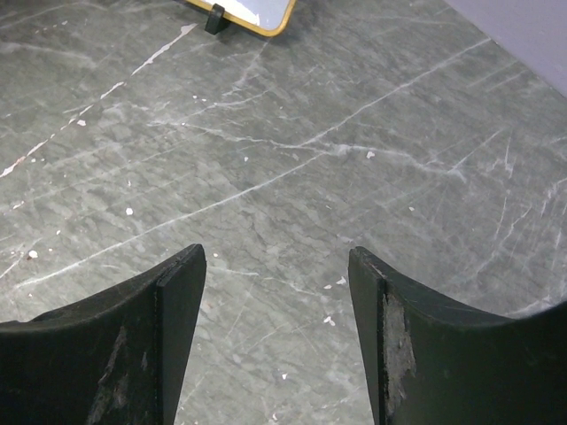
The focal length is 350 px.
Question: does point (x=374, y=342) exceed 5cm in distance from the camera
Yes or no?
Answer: Yes.

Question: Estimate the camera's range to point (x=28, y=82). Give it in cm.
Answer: 37.1cm, roughly.

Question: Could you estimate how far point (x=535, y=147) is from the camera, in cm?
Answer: Somewhere near 43.0cm.

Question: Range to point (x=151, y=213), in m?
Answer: Looks like 0.353m.

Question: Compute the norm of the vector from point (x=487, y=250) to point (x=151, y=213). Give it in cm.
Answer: About 36.7cm apart.

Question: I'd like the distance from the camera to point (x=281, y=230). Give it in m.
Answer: Point (x=281, y=230) sits about 0.365m away.

